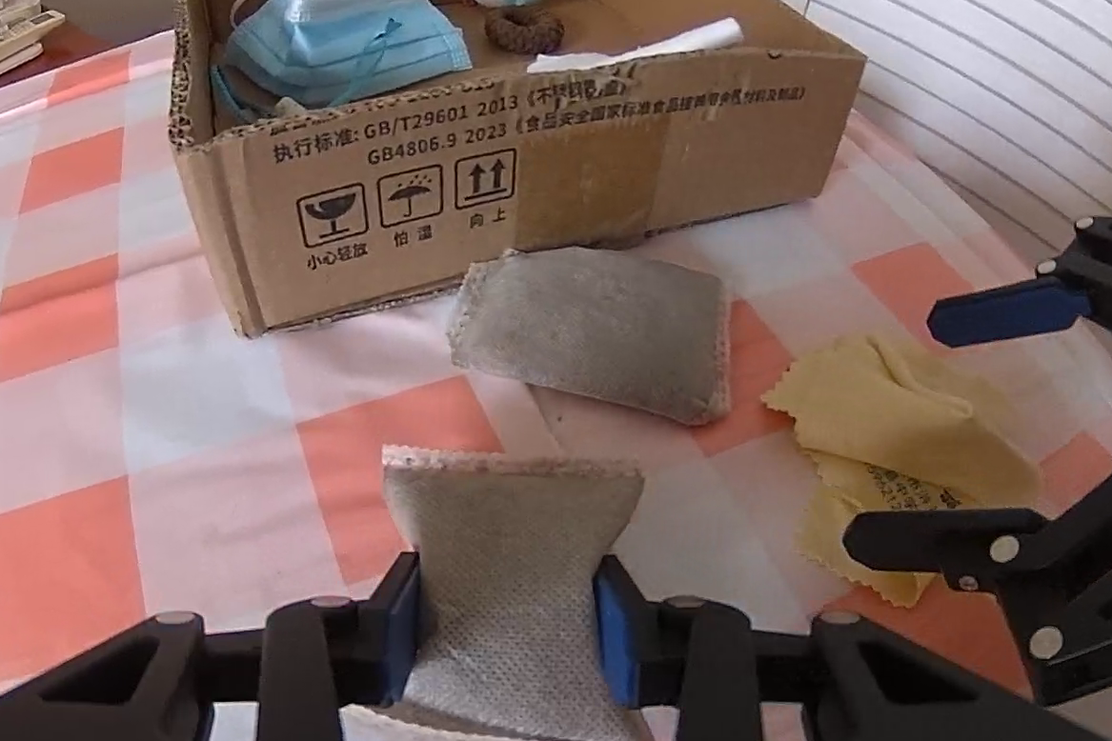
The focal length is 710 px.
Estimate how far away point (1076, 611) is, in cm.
10.0
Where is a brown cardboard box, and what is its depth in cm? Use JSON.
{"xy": [309, 219], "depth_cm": 19.8}
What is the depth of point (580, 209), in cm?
24.1
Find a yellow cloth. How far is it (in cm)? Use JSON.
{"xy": [897, 430], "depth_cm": 19.4}
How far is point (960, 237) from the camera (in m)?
0.292
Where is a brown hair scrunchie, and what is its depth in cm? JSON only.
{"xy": [515, 30], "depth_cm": 33.3}
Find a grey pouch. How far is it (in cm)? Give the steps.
Pixel: (632, 331)
Edges: (461, 288), (727, 356)
Apparent size = √((727 - 461)² + (356 - 288)²) = 275 px
True size ≈ 9.1 cm
Depth = focal length · true size / apparent size = 710 · 9.1 / 275 = 23.5 cm
